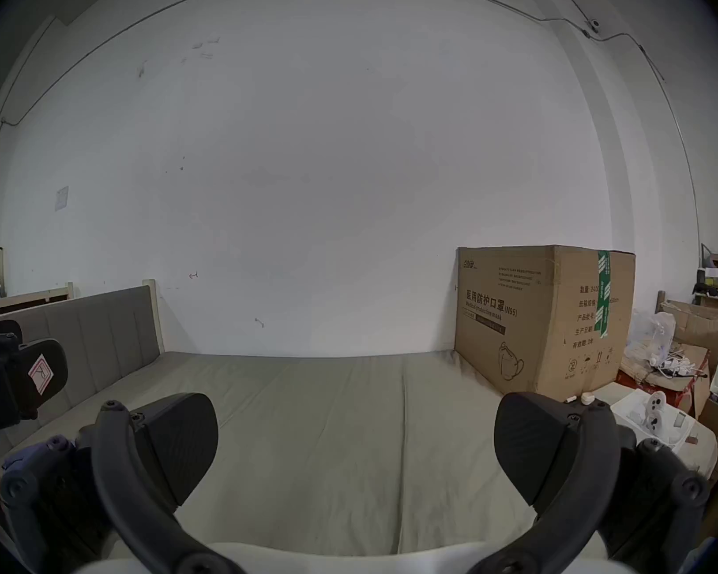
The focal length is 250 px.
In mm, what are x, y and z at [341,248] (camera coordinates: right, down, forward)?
(-74, -166, 1068)

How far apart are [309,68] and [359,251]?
99.1 cm

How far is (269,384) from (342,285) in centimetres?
51.3

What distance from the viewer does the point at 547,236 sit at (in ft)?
3.736

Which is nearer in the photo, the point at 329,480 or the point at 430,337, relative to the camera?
the point at 329,480

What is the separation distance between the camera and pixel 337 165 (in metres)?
1.017

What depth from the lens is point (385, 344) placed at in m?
1.139

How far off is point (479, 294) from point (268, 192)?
3.256 ft

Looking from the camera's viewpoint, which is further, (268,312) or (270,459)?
(268,312)

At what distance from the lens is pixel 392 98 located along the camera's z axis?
0.984 metres

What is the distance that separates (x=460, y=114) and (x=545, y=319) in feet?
3.504

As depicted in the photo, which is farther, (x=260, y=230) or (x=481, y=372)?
(x=260, y=230)

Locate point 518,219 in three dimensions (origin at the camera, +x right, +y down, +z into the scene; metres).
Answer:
(0.839, -0.345, 1.112)

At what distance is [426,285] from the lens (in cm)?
111.9

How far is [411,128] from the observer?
3.325 ft

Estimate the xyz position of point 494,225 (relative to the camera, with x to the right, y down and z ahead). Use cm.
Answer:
(67.7, -30.1, 110.6)

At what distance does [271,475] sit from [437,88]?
1648 mm

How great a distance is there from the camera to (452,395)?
29.18 inches

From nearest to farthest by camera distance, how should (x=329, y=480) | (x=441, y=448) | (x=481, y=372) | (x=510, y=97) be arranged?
(x=329, y=480)
(x=441, y=448)
(x=481, y=372)
(x=510, y=97)

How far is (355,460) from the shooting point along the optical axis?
18.88 inches

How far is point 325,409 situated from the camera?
693 mm

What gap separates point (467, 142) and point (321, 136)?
713 millimetres

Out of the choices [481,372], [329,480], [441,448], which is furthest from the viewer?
[481,372]
